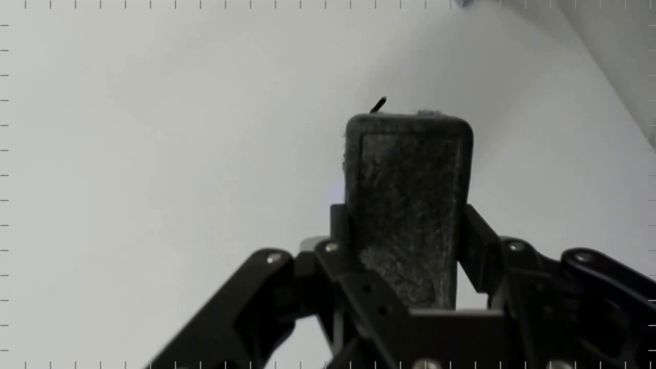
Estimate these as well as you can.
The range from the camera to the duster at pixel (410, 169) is 14.9 cm.
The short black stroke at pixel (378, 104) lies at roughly 32.0 cm from the camera.
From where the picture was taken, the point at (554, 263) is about 12.4 cm away.
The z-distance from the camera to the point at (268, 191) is 31.0 cm.
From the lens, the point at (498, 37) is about 36.1 cm away.
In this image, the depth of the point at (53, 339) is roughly 27.6 cm.
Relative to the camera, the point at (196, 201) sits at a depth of 30.1 cm.
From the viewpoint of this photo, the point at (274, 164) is 31.2 cm away.
